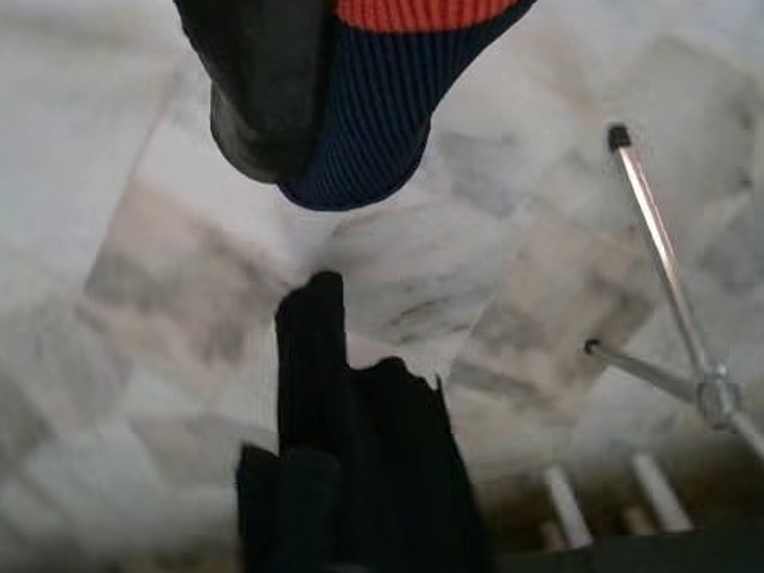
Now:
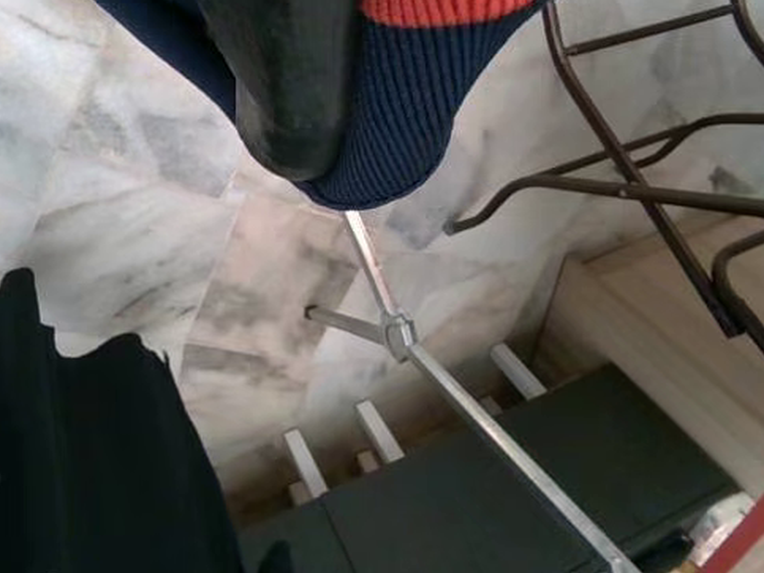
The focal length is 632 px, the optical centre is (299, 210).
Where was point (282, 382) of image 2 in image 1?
[548, 413]
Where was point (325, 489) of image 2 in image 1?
[588, 540]
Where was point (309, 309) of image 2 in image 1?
[591, 344]
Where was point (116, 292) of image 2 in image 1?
[395, 300]
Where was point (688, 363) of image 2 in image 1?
out of view
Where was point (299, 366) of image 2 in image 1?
[570, 400]
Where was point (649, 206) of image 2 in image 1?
out of view
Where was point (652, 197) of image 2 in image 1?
out of view
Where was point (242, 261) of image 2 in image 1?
[525, 286]
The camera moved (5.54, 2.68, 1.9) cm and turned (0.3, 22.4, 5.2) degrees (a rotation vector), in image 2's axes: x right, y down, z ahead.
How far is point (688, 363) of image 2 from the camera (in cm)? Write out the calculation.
In image 1: out of view, so can't triangulate
Depth ≈ 116.4 cm
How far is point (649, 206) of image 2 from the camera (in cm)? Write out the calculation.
In image 1: out of view, so can't triangulate
Depth ≈ 82.6 cm
